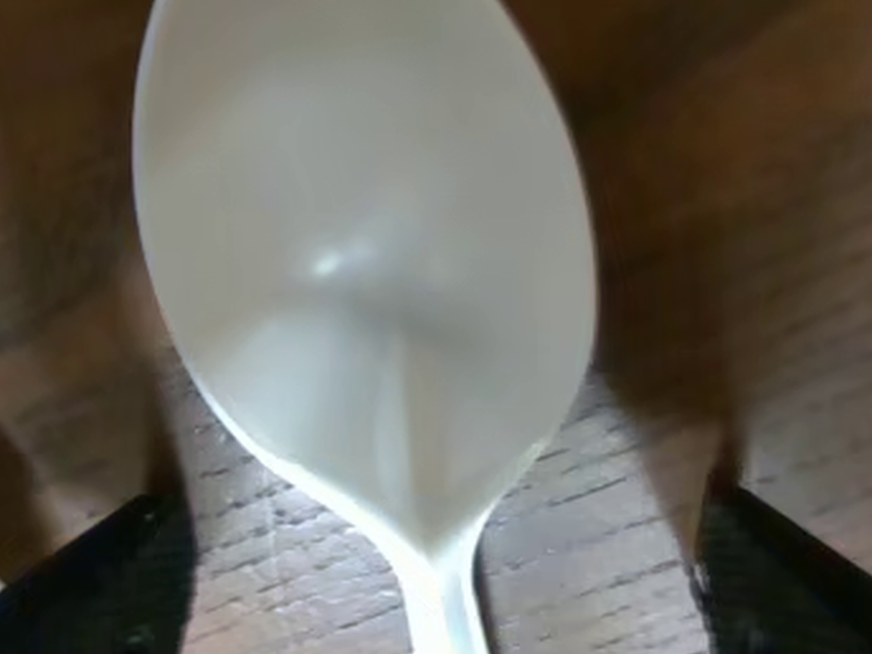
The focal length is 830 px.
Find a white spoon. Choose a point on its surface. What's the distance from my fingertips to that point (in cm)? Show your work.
Where the fingertips would meet: pixel (429, 560), depth: about 9.5 cm
White spoon: pixel (363, 198), depth: about 7.8 cm
Ahead = object depth - fingertip depth = 7.8 - 9.5 = -1.7 cm
Right of the fingertips: about -0.6 cm
Down from the fingertips: about -4.0 cm
Distance = sqrt(ahead^2 + right^2 + down^2) = sqrt((-1.7)^2 + (-0.6)^2 + (-4.0)^2) = 4.4 cm
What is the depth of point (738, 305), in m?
0.08
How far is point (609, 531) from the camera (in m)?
0.10
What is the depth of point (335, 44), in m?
0.07
